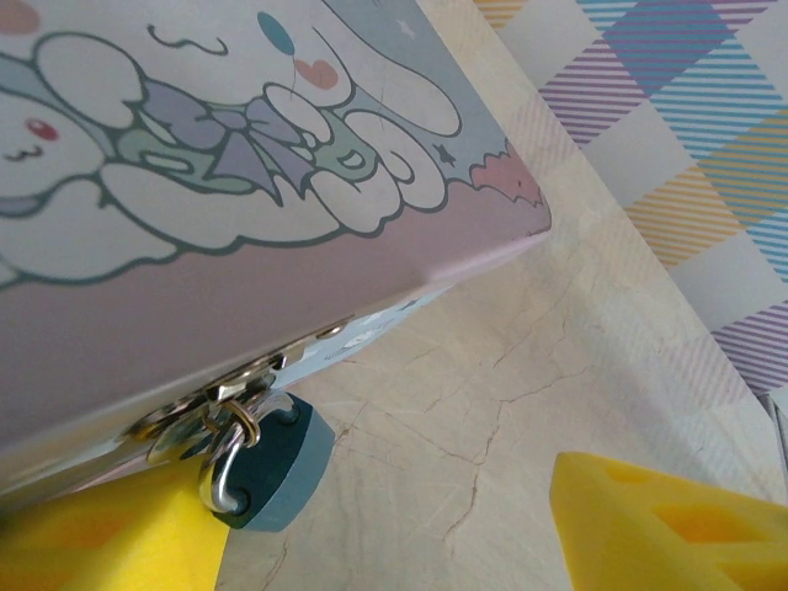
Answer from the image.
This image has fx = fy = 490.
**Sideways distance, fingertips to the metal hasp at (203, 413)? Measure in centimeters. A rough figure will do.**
Left by 3 centimeters.

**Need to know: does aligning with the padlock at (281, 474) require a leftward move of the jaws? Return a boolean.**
True

